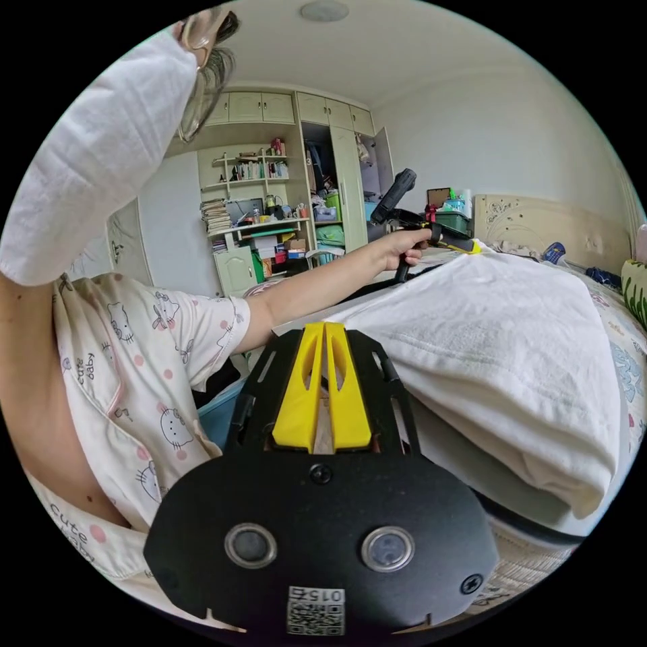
* **depth to the spot at [251, 203]:** 8.2 ft
* **viewer distance to the spot at [385, 178]:** 8.9 ft
* **direct distance the spot at [164, 246]–the spot at [424, 203]:** 13.5 ft
